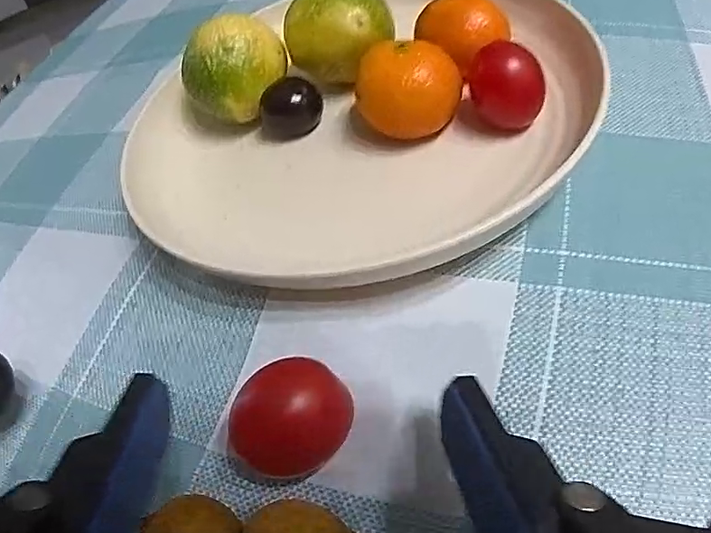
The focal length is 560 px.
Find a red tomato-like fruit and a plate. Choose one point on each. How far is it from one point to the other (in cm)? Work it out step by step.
Red tomato-like fruit: pixel (288, 425), depth: about 12.6 cm
Plate: pixel (329, 210), depth: about 19.6 cm
Difference across the image: about 5.7 cm
Depth difference = 19.6 - 12.6 = 7.0 cm
Distance = sqrt(difference across the image^2 + depth difference^2) = sqrt(5.7^2 + 7.0^2) = 9.0 cm
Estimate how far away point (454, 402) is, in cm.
10.8
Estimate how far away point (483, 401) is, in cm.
10.3
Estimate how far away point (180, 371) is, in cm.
17.4
